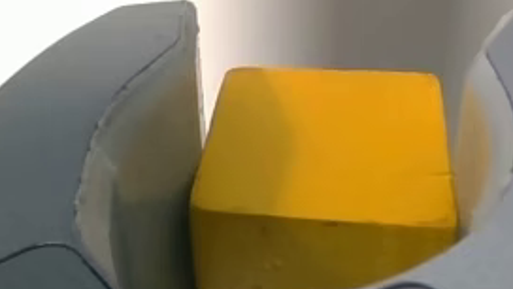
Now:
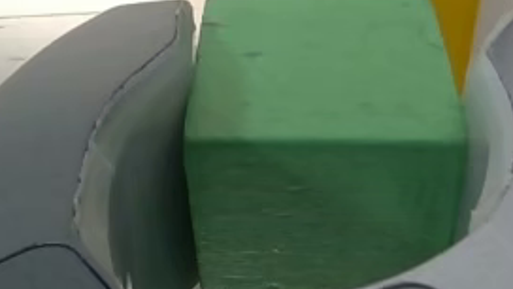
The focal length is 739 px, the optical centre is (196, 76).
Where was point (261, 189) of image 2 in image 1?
moved
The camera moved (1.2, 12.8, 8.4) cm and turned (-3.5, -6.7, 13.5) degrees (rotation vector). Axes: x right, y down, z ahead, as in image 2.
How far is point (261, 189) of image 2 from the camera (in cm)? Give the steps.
Match in image 1: it moved, so can't triangulate
Depth by eye ≈ 10.4 cm
